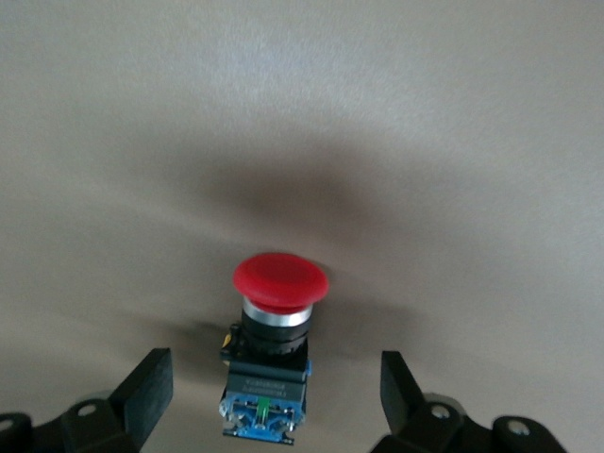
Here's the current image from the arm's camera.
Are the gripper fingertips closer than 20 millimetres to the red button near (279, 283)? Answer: No.
